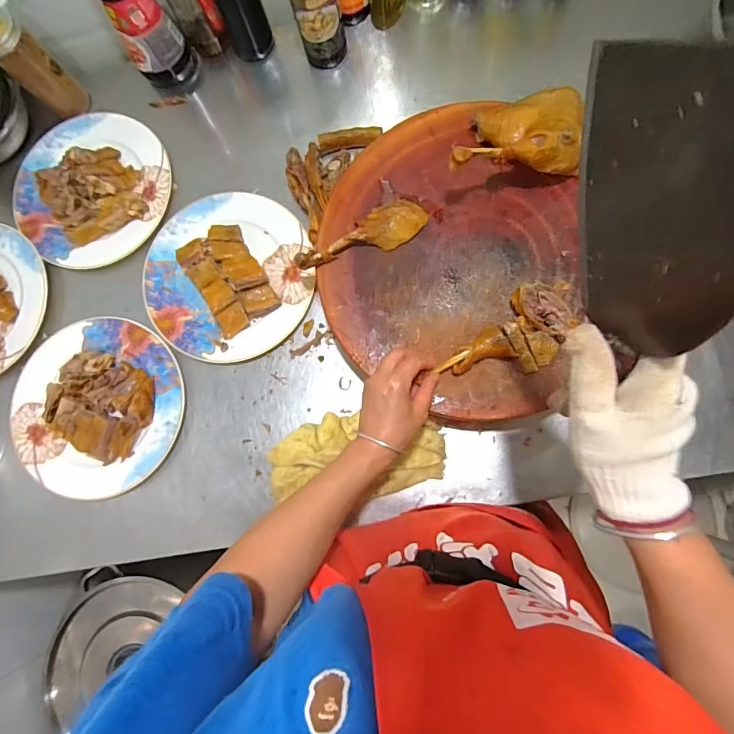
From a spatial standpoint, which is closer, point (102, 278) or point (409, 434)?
point (409, 434)

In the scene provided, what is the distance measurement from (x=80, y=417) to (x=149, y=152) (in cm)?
41.7

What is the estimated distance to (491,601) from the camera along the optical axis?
0.852 feet

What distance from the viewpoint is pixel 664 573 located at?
284 mm

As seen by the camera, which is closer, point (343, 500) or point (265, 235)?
point (343, 500)

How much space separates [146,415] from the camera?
0.612m

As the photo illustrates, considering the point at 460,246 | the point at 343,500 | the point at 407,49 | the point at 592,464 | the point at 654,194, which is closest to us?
the point at 654,194

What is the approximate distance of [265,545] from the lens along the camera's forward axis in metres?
0.370

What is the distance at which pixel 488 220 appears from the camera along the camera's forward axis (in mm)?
547

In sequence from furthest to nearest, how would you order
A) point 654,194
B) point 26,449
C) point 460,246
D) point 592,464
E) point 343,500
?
point 26,449 > point 460,246 > point 343,500 > point 592,464 > point 654,194

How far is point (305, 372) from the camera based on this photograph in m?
0.621

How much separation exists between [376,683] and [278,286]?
20.77 inches

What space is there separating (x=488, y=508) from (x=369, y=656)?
0.365 meters

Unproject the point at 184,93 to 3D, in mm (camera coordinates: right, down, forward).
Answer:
(-312, -466, 741)

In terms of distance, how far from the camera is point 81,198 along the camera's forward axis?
650 mm

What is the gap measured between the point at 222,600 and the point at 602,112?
0.344 m

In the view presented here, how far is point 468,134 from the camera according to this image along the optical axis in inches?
22.01

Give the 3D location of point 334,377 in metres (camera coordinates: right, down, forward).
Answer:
(-0.047, 0.016, 0.616)

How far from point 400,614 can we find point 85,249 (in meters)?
0.695

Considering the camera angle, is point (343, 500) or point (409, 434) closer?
point (343, 500)

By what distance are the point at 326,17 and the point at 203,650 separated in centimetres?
73.5

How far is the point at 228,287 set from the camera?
0.625 meters

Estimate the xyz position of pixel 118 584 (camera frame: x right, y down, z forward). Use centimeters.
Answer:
(-58.5, 51.2, 102.1)
